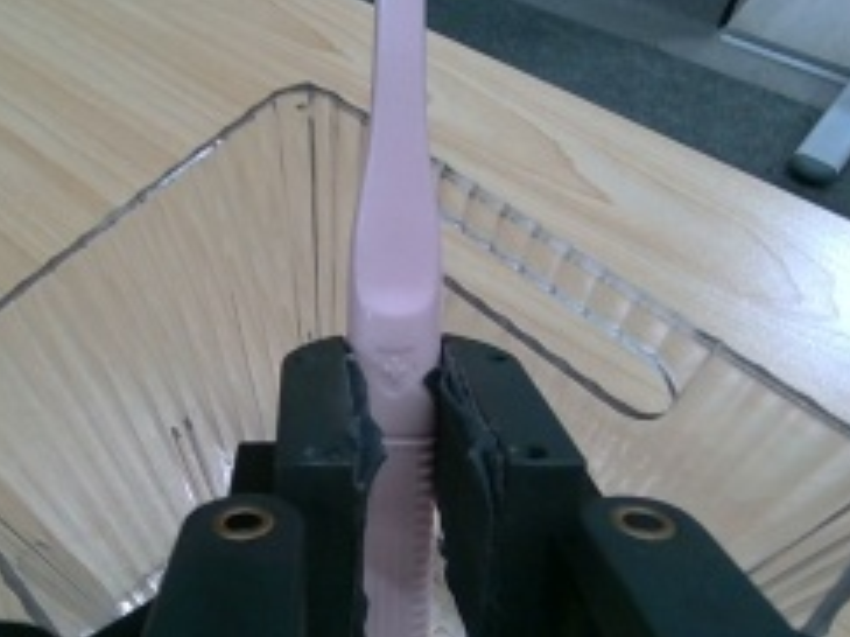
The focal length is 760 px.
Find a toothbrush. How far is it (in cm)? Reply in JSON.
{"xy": [397, 225], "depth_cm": 9.9}
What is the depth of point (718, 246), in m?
0.266
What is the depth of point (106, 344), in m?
0.139
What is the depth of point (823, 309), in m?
0.249
